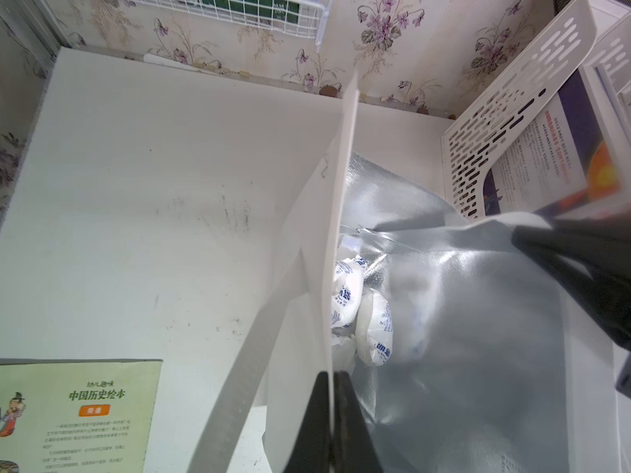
I need to know: is the spot at (202, 216) nearer the camera than the spot at (436, 180) is? Format: JSON
Answer: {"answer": true}
Between the spot at (546, 266) and the spot at (543, 62), which is at greater depth? Format: JSON
Answer: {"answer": "spot at (543, 62)"}
What's farther from the viewpoint: the spot at (88, 289) or the spot at (473, 79)? Format: JSON
Answer: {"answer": "spot at (473, 79)"}
What's the range from the camera to the spot at (21, 67), in inches? Format: JSON
Answer: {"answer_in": 16.9}
